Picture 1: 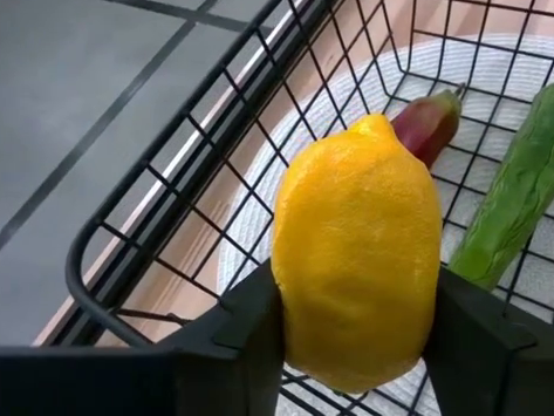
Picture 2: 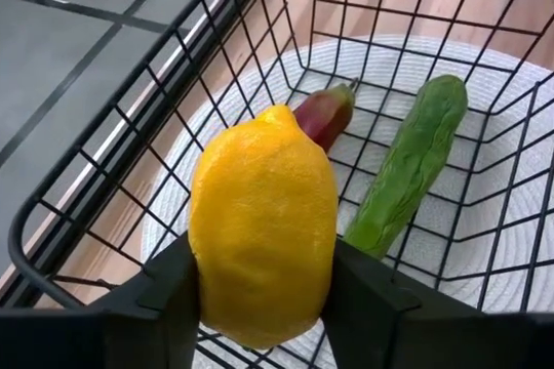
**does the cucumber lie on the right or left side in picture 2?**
right

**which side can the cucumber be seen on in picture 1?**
right

